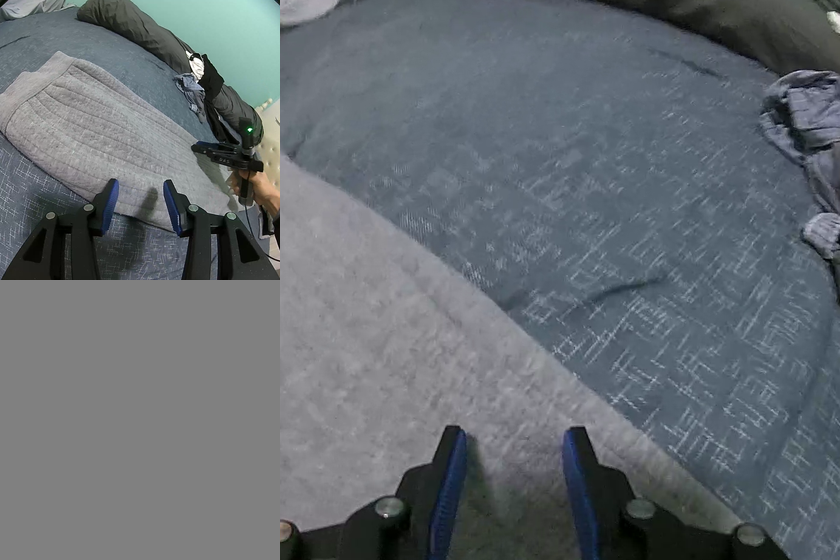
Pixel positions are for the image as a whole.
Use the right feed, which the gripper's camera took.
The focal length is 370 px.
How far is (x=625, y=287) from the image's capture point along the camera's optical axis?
172 millimetres

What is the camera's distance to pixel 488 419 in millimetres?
122

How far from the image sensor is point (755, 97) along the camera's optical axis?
335mm

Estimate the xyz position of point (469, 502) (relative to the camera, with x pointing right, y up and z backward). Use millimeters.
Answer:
(-29, -73, -105)

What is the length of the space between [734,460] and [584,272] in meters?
0.11

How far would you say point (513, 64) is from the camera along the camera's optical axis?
31.5 cm

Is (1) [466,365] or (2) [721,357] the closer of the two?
(1) [466,365]

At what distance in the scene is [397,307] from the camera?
139 millimetres

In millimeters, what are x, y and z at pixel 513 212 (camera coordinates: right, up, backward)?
(-24, 35, -192)

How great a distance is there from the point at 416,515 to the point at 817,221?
277 millimetres

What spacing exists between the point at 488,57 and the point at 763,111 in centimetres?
27.9

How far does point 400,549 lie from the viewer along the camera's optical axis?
57 mm

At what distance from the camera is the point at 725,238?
20.2cm

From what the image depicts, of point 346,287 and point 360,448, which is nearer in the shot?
point 360,448

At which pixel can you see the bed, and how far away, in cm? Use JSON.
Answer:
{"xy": [728, 229], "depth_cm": 20.7}

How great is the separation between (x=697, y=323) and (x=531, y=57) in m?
0.31

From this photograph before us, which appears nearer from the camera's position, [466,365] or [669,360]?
[466,365]

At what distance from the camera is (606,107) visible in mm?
271
